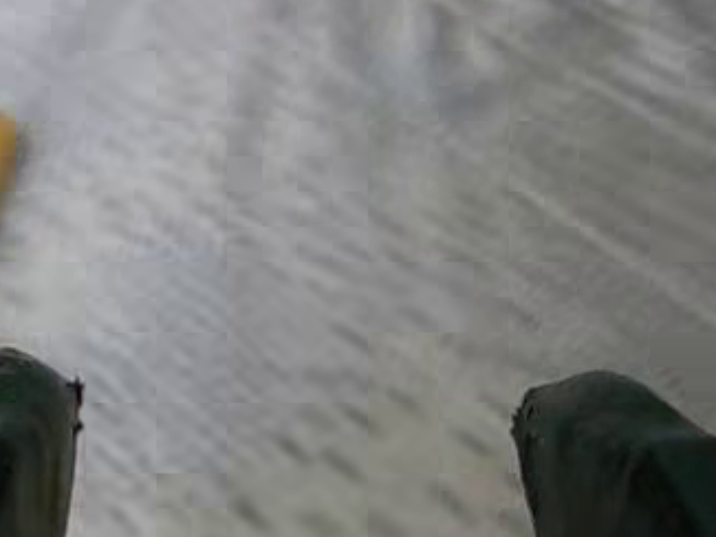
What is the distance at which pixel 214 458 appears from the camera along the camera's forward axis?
23.0 cm

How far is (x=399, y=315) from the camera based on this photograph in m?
0.290

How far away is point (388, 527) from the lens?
22.8cm

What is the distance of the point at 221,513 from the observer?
21.8 cm

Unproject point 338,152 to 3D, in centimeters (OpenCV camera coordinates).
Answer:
(-0.9, -4.3, 35.2)

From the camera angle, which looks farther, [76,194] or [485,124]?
[485,124]

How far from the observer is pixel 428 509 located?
0.236 m

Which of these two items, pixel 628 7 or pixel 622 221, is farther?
pixel 628 7

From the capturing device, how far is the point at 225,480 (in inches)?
8.88

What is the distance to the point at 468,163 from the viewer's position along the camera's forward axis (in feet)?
1.208

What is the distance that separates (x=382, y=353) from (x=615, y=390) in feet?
0.596

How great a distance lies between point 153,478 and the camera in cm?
22.0

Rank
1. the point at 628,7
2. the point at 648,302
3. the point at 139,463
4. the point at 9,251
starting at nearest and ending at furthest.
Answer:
the point at 139,463 → the point at 9,251 → the point at 648,302 → the point at 628,7

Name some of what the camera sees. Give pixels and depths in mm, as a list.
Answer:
- mattress [448,190]: 352 mm

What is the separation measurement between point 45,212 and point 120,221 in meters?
0.025

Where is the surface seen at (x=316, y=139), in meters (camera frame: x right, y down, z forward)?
(-0.017, -0.049, 0.357)

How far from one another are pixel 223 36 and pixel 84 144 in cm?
10.6

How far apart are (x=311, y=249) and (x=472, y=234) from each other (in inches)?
2.46
